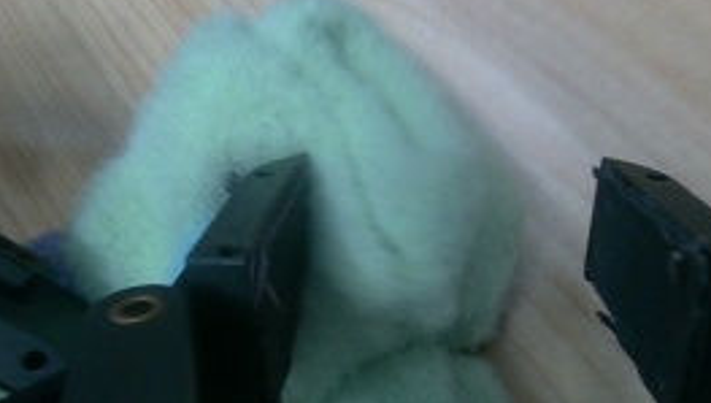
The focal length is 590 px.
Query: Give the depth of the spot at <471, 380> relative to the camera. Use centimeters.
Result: 9.3 cm
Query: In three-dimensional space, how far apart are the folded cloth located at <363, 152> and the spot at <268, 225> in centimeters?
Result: 2.4 cm
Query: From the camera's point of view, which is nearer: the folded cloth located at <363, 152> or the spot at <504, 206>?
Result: the folded cloth located at <363, 152>
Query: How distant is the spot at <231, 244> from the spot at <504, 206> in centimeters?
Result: 7.0 cm
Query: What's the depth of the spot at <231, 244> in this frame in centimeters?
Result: 7.1 cm
